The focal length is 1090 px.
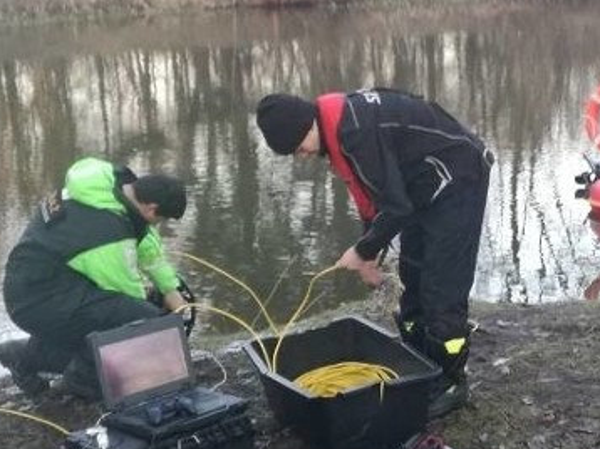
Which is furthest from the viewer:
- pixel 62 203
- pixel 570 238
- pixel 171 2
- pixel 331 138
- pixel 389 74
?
pixel 171 2

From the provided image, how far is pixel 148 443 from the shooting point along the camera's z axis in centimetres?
399

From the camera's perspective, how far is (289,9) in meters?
35.3

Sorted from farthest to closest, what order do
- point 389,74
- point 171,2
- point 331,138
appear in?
point 171,2 → point 389,74 → point 331,138

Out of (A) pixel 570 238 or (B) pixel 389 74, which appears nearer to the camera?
(A) pixel 570 238

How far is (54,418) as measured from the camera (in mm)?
5511

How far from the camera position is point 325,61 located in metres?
24.1

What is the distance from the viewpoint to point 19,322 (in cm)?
567

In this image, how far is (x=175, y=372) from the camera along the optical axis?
4408 mm

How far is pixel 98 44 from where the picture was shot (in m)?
28.6

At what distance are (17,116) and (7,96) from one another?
232cm

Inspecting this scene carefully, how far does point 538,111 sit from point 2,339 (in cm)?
1050

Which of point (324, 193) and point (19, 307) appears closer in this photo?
point (19, 307)

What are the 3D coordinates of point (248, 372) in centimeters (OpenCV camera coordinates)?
(-26, 79, 581)

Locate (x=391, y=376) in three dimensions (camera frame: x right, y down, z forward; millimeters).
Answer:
(407, 677, 4820)

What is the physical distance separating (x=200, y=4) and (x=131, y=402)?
32184 millimetres

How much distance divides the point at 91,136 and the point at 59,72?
7.27 metres

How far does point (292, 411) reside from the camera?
4.58 m

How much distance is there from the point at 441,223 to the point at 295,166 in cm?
940

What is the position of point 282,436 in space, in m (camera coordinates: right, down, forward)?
(-0.07, 0.93, 4.80)

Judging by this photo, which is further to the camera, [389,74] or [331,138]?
[389,74]

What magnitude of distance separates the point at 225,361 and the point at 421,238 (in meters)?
1.62

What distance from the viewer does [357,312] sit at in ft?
24.8
